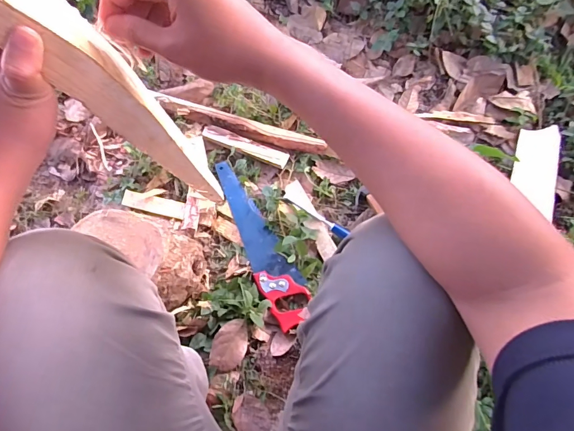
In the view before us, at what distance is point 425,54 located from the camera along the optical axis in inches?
39.46

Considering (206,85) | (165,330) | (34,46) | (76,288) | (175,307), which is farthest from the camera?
(206,85)

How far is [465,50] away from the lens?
1011 mm

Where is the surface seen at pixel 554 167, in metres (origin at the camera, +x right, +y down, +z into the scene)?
(0.576, -0.104, 0.816)

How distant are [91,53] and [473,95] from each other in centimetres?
95.0

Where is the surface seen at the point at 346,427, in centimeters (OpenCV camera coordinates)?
(4.8, 17.2, 30.7)

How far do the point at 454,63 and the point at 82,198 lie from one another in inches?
39.01

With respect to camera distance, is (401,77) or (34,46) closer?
(34,46)

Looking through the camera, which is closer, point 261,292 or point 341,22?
point 261,292

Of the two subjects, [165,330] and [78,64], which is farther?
[165,330]

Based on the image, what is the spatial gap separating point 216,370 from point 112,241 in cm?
30.7

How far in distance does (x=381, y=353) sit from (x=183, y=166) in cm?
29.5

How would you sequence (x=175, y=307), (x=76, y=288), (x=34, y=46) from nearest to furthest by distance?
(x=34, y=46), (x=76, y=288), (x=175, y=307)

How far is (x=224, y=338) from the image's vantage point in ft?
2.35

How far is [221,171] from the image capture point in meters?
0.89

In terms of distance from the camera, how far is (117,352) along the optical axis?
1.086 ft

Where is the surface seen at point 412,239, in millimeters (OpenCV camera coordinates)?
(88, 17, 265)

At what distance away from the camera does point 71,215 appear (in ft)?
2.86

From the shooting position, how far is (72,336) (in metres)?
0.31

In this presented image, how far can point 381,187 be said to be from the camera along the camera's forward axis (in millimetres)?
269

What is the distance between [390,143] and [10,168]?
29.1cm

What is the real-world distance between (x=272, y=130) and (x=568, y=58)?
806 mm

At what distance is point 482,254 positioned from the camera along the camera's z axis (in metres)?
0.24
